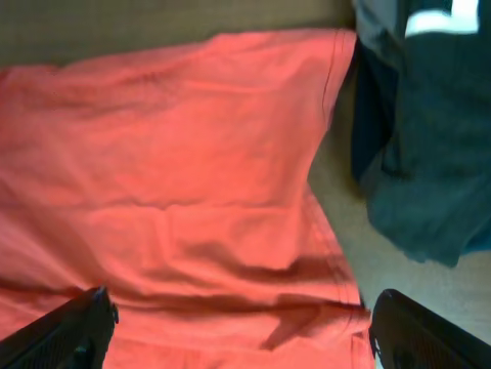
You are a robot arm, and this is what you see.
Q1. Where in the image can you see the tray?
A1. I can't see the tray here.

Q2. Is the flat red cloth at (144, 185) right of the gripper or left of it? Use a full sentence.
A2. With the gripper as reference, the flat red cloth at (144, 185) sits to the left.

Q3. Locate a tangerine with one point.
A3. I don't see a tangerine.

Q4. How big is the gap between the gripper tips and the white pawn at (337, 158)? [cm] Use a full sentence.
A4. No white pawn in view, so I can't say.

